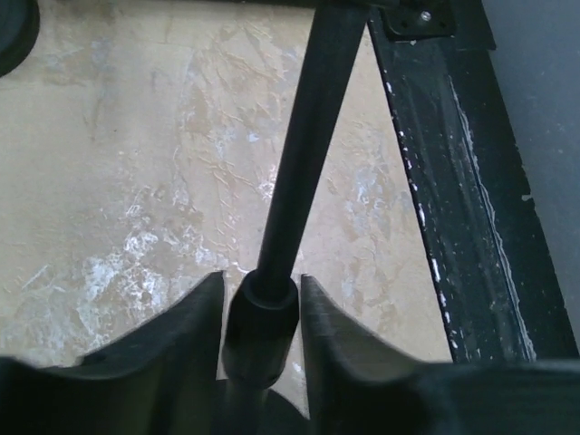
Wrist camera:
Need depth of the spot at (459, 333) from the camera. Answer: The camera is 30.2 cm from the spot at (459, 333).
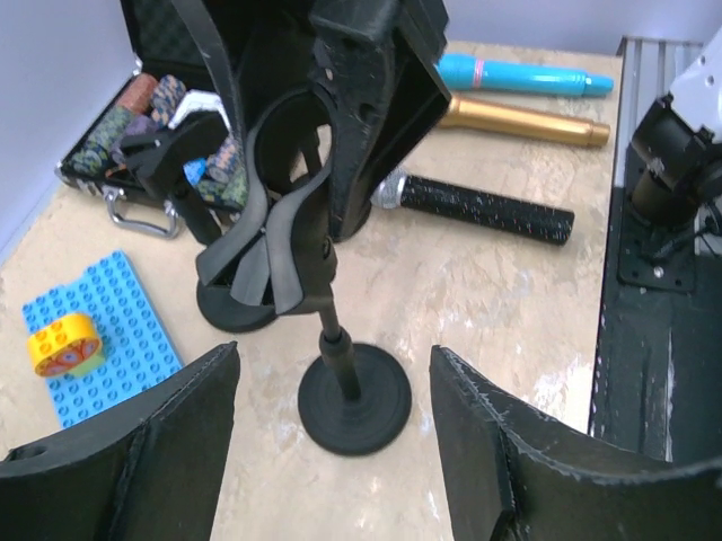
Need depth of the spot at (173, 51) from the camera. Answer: The camera is 69.7 cm from the spot at (173, 51).
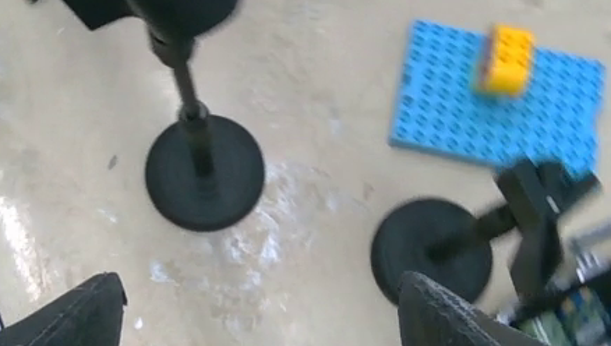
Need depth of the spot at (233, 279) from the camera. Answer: The camera is 53.4 cm from the spot at (233, 279).
